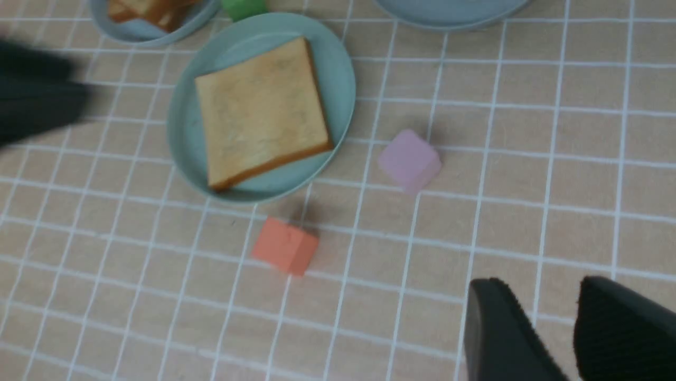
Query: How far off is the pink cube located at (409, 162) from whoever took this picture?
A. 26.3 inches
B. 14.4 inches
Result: B. 14.4 inches
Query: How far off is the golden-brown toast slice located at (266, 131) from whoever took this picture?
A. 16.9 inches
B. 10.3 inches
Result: A. 16.9 inches
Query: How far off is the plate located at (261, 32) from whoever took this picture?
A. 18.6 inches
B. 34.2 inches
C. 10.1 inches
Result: A. 18.6 inches
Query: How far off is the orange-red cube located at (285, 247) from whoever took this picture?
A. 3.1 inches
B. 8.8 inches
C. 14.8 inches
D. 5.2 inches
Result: C. 14.8 inches
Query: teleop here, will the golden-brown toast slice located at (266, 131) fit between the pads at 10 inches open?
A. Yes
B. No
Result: A. Yes
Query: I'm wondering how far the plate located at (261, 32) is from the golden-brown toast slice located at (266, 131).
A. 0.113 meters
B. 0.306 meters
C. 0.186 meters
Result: A. 0.113 meters
